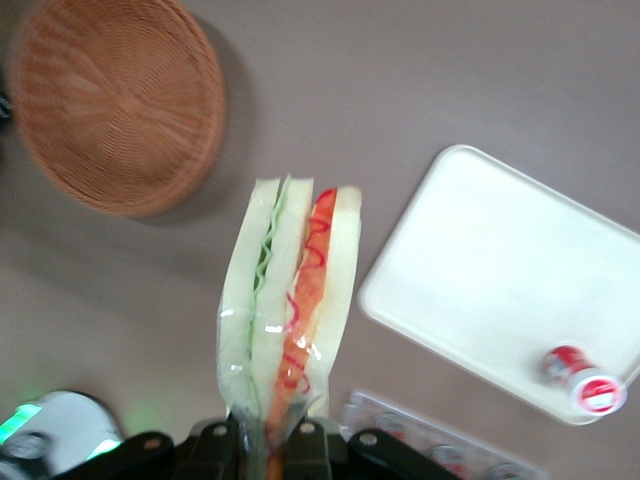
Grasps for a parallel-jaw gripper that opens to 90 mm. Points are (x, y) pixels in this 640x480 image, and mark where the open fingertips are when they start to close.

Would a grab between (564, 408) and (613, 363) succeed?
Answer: Yes

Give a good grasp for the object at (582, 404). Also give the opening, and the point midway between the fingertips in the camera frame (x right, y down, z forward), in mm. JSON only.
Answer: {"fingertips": [[557, 400], [609, 362]], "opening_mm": 75, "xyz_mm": [320, 168, 473]}

